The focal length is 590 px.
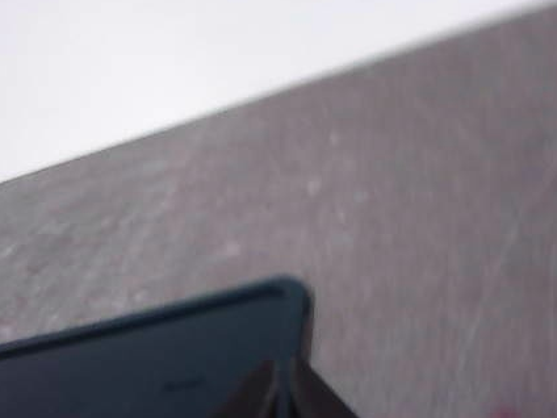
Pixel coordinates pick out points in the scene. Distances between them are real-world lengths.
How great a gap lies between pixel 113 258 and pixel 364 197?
0.220 metres

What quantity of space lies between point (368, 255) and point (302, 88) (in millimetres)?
377

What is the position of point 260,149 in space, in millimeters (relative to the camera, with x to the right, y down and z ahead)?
(-18, -60, 596)

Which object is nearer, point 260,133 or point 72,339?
point 72,339

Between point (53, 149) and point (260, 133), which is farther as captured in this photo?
point (53, 149)

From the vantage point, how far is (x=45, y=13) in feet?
2.382

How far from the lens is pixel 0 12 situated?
731 mm

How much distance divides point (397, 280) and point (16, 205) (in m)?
0.552

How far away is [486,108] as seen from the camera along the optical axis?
48.8cm

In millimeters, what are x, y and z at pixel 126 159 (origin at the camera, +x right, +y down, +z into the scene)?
(-185, -60, 727)

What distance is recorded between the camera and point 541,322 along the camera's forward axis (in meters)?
0.279

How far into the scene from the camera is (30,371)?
1.285 feet

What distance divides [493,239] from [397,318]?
78 mm

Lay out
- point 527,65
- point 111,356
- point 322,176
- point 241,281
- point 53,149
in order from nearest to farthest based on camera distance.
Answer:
point 111,356 → point 241,281 → point 322,176 → point 527,65 → point 53,149

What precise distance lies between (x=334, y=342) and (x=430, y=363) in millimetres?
56

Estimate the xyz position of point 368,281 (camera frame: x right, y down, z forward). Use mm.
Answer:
(54, 43, 351)

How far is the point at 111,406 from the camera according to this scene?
0.329 m

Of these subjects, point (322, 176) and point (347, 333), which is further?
point (322, 176)

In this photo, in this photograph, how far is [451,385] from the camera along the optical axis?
267mm

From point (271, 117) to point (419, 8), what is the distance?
8.21 inches

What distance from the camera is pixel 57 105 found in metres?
0.785

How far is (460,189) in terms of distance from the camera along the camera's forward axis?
0.400 metres

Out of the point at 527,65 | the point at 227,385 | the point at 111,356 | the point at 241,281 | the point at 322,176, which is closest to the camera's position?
the point at 227,385
